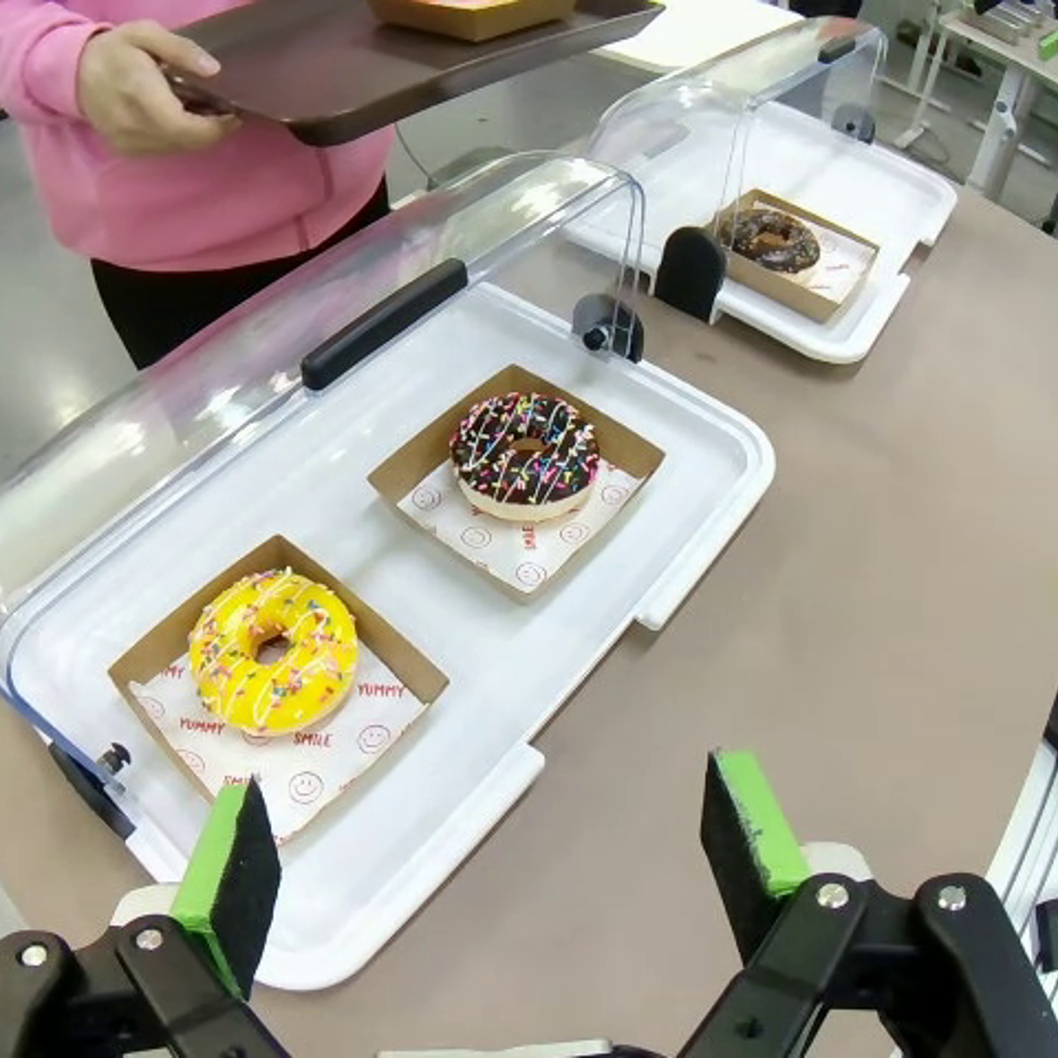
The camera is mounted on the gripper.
**Question:** Hey, how wide's the sprinkled donut at (521, 450), in meters? Leave out the unit.
**Answer:** 0.091

**Question:** If you measured from the camera, would the sprinkled donut at (521, 450) or the yellow donut at (281, 695) be closer?
**Answer:** yellow donut

**Question:** Edge to edge, how wide is the yellow donut at (281, 695), in meters? Leave out the unit.
**Answer:** 0.092

